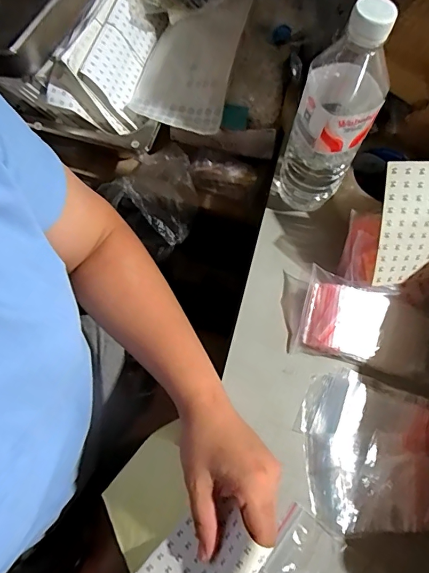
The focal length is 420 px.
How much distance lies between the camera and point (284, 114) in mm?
543

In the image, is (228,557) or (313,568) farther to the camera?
(313,568)

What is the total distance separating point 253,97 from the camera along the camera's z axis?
532mm

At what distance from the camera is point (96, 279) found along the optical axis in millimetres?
397

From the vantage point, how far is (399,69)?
40.1 cm

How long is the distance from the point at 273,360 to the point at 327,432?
0.08 m

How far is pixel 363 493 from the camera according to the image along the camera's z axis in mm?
370

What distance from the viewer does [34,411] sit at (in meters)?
0.30

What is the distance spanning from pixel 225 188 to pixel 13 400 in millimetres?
389

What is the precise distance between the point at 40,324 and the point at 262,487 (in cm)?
19.7

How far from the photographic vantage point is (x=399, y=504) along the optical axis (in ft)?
1.21

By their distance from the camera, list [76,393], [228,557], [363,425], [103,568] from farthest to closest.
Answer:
1. [103,568]
2. [363,425]
3. [76,393]
4. [228,557]

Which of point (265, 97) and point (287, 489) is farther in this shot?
point (265, 97)

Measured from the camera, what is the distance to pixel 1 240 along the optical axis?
274 millimetres

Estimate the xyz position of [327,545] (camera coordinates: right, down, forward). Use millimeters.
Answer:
(97, 221, 364)

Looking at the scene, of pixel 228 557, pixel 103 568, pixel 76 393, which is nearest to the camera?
pixel 228 557

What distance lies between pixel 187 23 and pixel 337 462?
0.57m

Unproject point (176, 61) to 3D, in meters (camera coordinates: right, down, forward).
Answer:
(-0.050, -0.303, 0.561)

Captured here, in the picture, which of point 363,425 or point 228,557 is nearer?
point 228,557

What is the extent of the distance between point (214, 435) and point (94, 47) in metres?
0.47

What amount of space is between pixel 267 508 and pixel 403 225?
27.6cm

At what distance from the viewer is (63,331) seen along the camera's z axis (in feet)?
1.06

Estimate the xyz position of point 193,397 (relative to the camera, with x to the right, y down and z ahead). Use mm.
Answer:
(-17, 93, 357)
